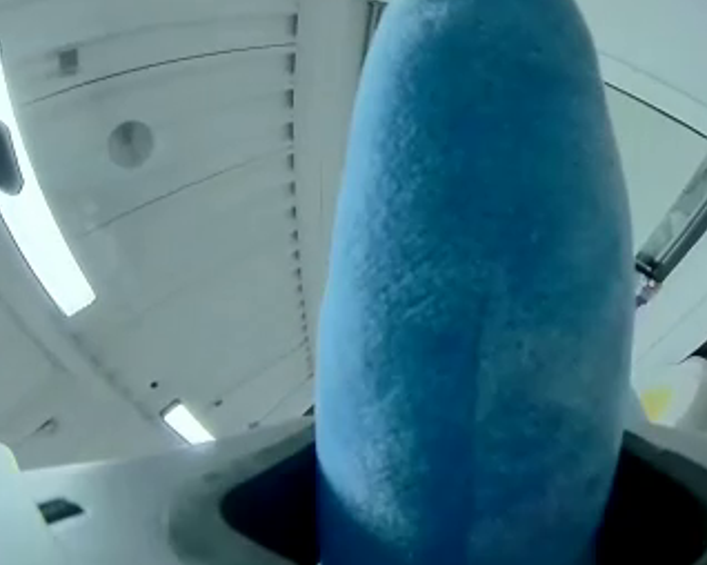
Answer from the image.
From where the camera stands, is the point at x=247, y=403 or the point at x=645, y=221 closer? point at x=645, y=221
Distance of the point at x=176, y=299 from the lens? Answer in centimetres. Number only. 240
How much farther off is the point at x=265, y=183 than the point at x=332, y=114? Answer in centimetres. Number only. 37
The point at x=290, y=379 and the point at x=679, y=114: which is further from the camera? point at x=290, y=379
